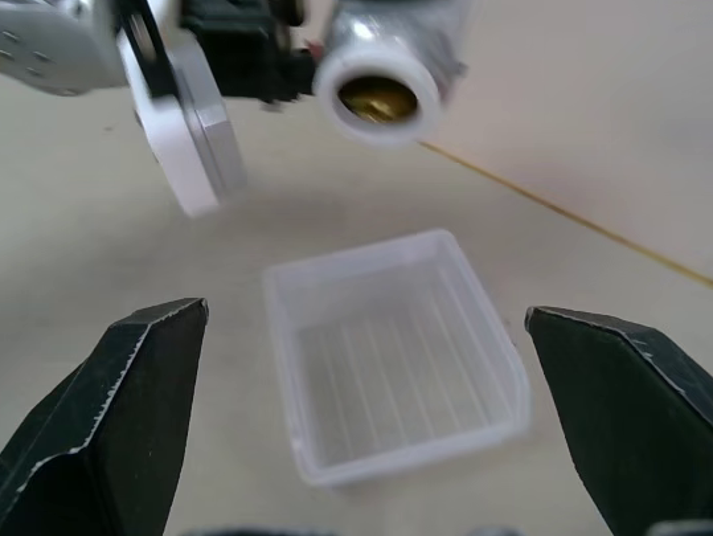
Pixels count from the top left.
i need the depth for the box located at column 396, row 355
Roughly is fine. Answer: around 11 inches
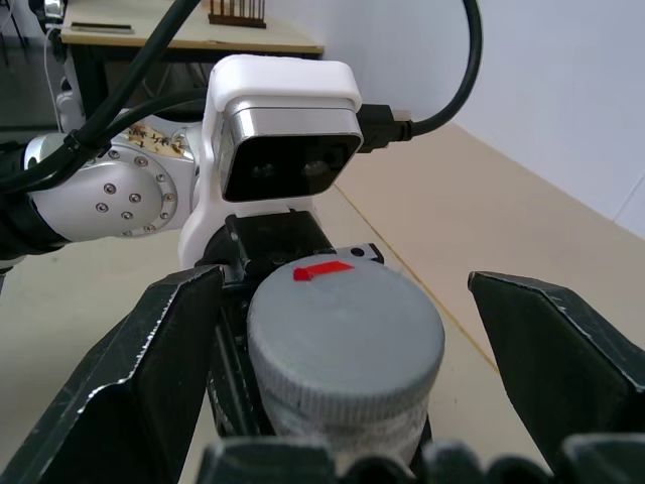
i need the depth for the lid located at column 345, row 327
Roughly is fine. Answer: around 4 inches
